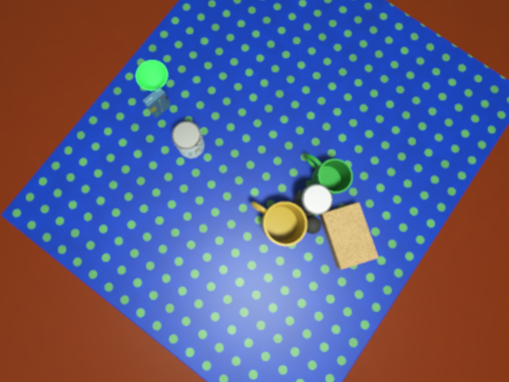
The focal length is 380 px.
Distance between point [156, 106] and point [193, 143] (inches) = 6
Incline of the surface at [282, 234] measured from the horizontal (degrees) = 1
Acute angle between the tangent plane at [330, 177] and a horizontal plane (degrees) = 0
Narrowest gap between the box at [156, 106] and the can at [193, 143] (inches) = 3
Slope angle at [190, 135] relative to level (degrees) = 0
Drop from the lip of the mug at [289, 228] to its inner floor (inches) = 3
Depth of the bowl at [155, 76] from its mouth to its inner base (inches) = 1
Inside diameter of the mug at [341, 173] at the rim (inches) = 3
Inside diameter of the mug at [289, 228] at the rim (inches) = 3
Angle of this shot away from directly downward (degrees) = 6
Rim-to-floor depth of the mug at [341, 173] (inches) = 3
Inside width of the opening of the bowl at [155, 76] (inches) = 3
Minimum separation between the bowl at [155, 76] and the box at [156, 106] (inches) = 1
